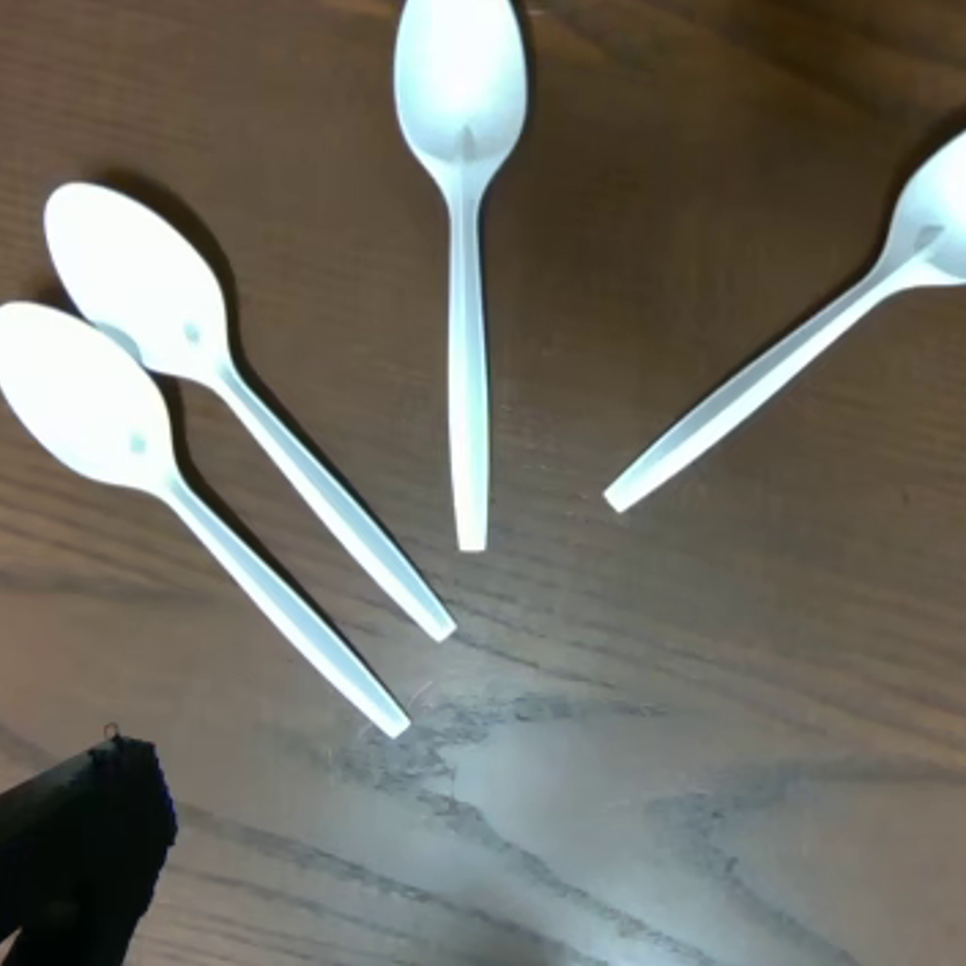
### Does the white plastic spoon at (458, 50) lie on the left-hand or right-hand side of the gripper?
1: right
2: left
2

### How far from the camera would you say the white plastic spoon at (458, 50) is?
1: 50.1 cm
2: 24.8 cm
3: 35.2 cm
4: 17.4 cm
2

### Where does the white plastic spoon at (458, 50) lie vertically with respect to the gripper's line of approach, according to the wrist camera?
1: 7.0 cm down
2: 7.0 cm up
2

